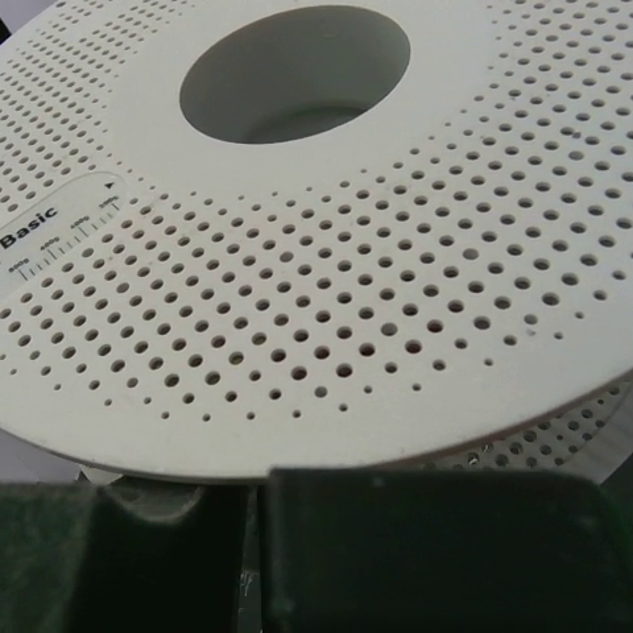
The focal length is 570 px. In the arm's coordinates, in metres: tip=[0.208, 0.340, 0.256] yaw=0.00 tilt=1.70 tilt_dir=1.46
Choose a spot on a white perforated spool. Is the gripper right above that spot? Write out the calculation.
White perforated spool: at (343, 297)
Spot straight below the gripper: (254, 390)
Error right in the image ≈ 0.049 m
Error up in the image ≈ -0.034 m (as if seen from straight overhead; perspective puts the point's pixel above the landing spot)
Image right, in the arm's axes = (cos(yaw), sin(yaw)) = (cos(0.00), sin(0.00)) = (1.000, 0.000)
Image up, in the arm's axes = (-sin(yaw), cos(yaw)) = (0.000, 1.000)
Move = error right · image right + error up · image up = 0.049 · (1.000, 0.000) + (-0.034) · (0.000, 1.000) = (0.049, -0.034) m
Target = tip + move = (0.208, 0.340) + (0.049, -0.034) = (0.257, 0.306) m
Distance to move = √(0.049² + (-0.034)²) = 0.060 m
Lined up (within 0.02 m)? 0.060 ≥ 0.02, so no
